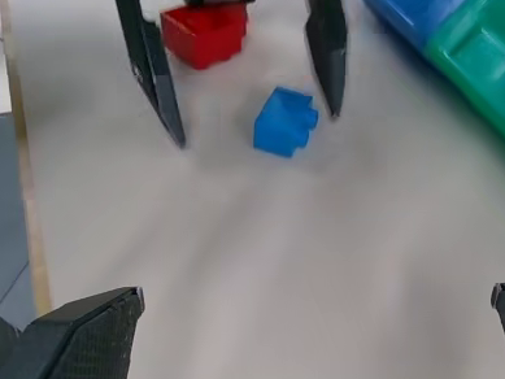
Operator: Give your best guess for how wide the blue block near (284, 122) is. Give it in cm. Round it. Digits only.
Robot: 2
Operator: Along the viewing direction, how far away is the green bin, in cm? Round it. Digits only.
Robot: 23
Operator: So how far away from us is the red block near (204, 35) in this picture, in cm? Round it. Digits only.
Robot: 26
